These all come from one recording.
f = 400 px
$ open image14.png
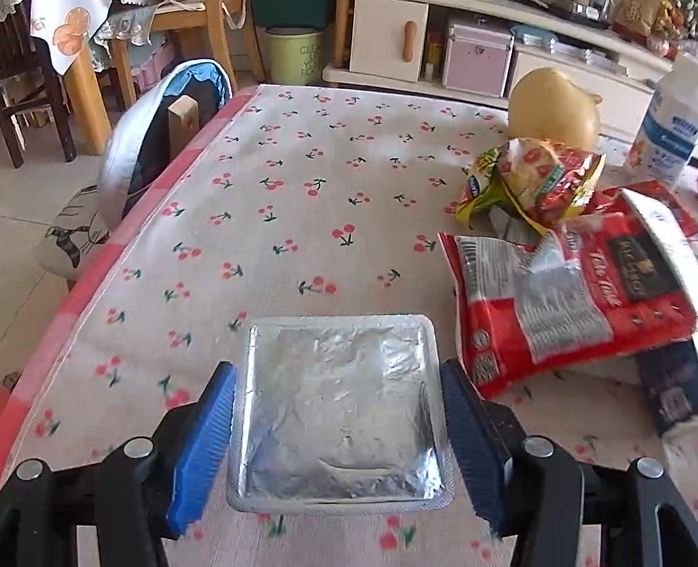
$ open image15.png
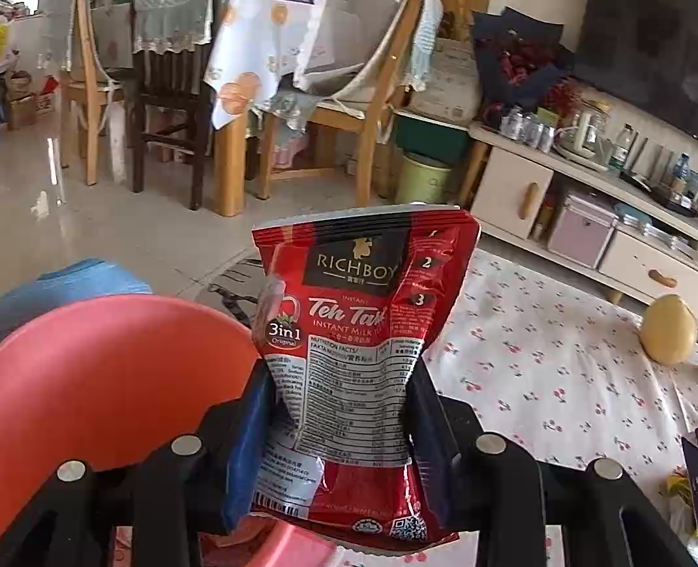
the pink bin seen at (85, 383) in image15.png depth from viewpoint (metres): 0.24
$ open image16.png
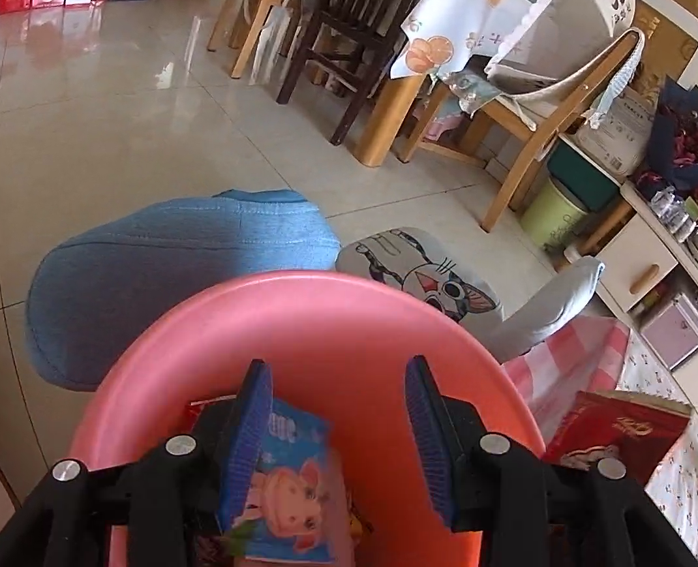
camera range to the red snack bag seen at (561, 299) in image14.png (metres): 0.16
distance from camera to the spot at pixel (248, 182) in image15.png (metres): 1.61
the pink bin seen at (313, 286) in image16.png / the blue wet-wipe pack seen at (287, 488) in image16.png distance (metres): 0.13
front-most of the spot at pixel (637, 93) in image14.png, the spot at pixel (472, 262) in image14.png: spot at pixel (472, 262) in image14.png
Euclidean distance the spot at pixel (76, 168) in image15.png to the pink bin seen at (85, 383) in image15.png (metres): 1.87
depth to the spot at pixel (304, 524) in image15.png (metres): 0.09
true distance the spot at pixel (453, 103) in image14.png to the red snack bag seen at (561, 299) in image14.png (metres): 0.27
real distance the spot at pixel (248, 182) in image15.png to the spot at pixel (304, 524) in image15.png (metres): 1.65
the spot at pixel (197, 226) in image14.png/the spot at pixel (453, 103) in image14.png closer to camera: spot at pixel (197, 226) in image14.png
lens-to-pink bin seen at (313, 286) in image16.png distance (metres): 0.20
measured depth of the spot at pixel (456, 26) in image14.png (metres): 1.04
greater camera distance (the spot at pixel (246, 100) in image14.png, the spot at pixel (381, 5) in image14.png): spot at pixel (381, 5) in image14.png
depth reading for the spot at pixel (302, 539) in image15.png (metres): 0.19
